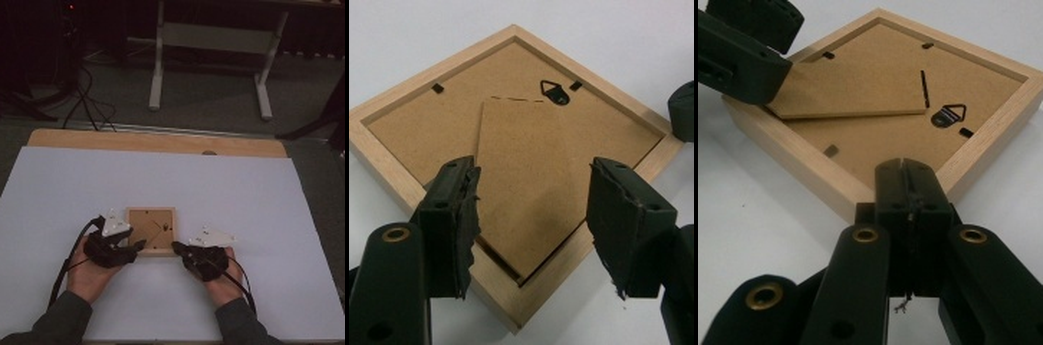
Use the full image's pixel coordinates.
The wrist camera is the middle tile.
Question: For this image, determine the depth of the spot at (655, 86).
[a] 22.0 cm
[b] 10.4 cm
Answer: [a] 22.0 cm

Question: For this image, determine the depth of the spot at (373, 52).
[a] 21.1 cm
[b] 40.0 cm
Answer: [a] 21.1 cm

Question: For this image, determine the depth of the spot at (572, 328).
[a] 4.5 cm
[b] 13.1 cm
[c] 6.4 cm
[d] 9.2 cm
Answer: [b] 13.1 cm

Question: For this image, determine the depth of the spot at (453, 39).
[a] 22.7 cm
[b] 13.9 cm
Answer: [a] 22.7 cm

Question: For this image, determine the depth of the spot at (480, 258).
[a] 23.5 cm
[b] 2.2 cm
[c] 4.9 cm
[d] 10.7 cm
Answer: [d] 10.7 cm

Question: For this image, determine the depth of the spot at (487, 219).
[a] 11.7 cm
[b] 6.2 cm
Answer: [a] 11.7 cm

